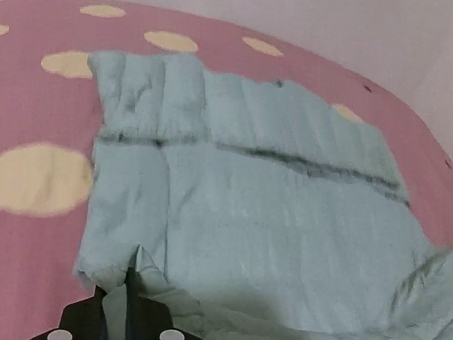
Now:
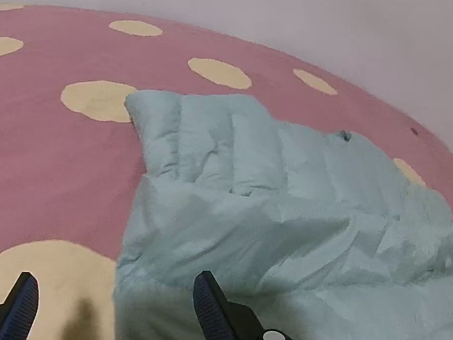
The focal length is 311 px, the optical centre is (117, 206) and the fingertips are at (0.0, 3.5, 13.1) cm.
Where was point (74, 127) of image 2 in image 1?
[51, 83]
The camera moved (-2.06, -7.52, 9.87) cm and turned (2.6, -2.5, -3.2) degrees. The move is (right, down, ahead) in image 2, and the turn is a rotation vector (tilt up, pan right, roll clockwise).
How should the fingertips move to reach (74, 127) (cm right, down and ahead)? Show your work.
Same point in image 1: (51, 83)
Lens distortion: too large to triangulate
Depth ≈ 30.1 cm
Right of the camera ≈ -4.3 cm
Down from the camera ≈ -7.8 cm
From the fingertips = (right, down, depth) - fingertips = (-4.3, -7.8, 30.1) - (0.0, 3.5, 13.1) = (-4.3, -11.3, 17.0) cm
Would the fingertips close on that exact spot? no
